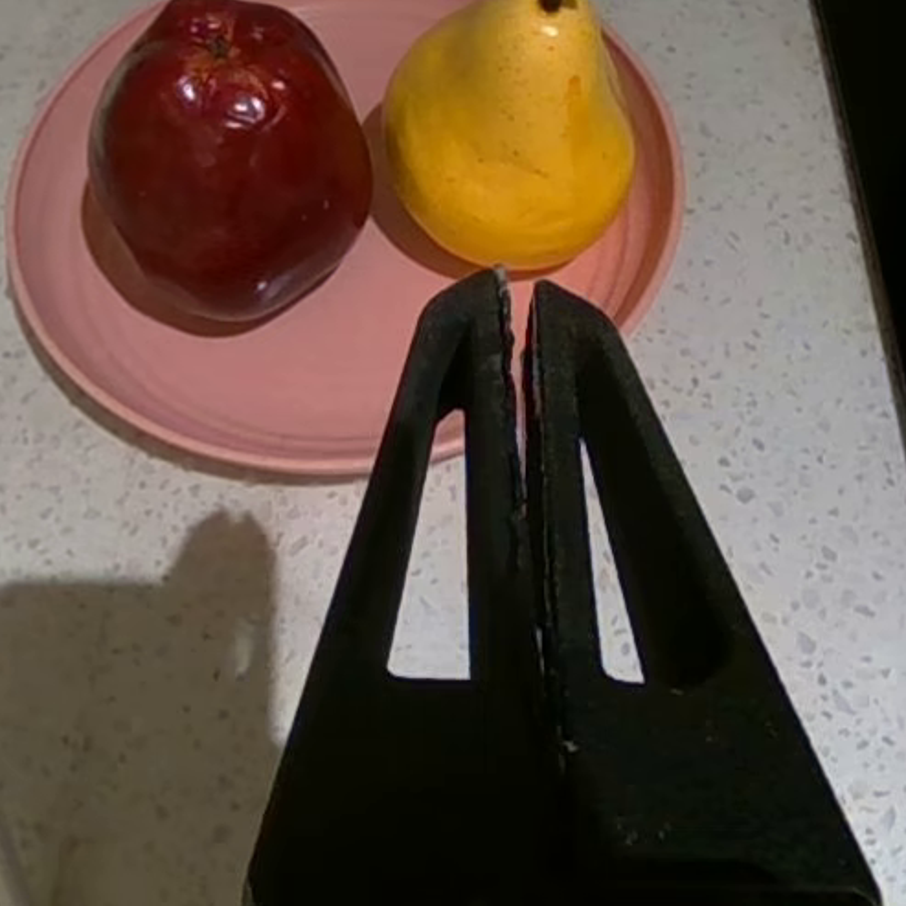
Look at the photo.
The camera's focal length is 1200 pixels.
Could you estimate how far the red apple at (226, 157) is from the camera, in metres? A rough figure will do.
That's 0.28 m.
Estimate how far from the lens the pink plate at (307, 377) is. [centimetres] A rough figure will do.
It's 33 cm away.
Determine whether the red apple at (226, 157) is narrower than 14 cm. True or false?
true
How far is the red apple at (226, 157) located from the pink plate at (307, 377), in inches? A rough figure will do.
Close to 3 in.
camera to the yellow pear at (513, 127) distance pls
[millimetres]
295 mm, roughly.
